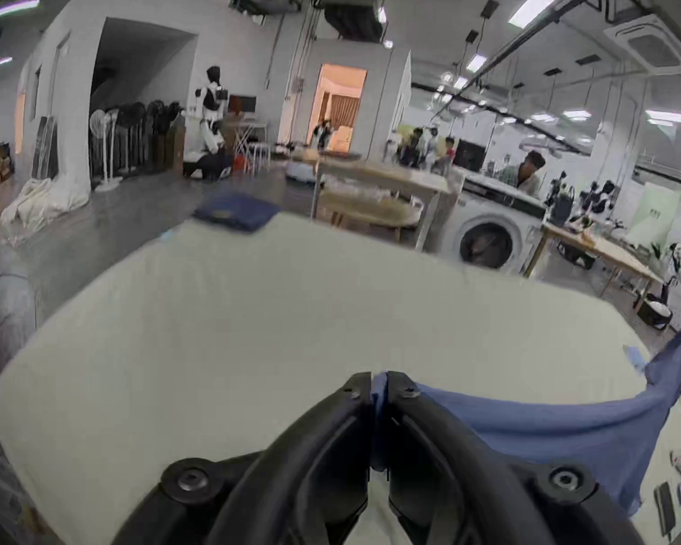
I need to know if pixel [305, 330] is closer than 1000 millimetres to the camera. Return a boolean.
True
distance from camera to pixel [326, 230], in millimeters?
946
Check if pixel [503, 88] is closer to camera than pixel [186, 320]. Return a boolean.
False
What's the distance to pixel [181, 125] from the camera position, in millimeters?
3442
